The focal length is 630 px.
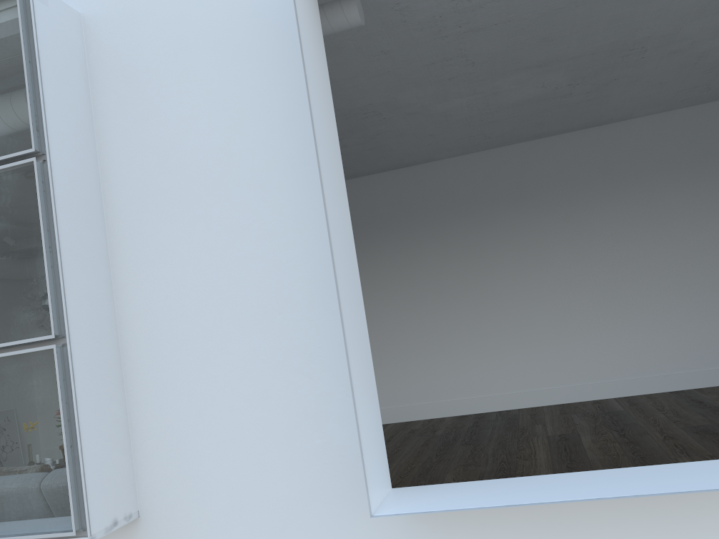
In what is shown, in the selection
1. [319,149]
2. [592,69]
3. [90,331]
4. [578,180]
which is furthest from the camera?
[578,180]

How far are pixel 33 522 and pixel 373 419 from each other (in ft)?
55.7

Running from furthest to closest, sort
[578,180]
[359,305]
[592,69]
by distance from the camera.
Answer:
[578,180] > [592,69] > [359,305]

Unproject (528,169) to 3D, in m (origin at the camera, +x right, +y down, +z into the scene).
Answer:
(2.09, -1.23, 7.84)

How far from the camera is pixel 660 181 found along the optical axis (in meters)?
7.45

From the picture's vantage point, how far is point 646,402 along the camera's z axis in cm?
682

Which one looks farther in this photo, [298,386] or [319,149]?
[298,386]

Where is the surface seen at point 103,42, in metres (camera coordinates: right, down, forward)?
(-1.21, -1.07, 3.00)

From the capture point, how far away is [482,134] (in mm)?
7254

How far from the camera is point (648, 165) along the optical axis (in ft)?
24.6

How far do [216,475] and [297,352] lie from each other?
2.14ft

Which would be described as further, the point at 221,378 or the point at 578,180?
the point at 578,180

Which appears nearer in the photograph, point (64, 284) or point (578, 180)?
point (64, 284)

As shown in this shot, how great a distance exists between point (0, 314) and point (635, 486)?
69.8 ft

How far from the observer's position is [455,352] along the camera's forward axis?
794cm

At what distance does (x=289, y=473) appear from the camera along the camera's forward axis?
8.71 ft

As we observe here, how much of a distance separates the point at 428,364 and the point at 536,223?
2.21 meters

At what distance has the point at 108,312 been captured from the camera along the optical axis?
9.36 feet

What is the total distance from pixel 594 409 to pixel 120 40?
236 inches

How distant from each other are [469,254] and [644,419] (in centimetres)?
285

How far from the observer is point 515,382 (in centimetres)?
774

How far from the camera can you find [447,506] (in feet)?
7.17

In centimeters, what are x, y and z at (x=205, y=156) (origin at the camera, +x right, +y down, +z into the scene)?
(-69, -50, 283)
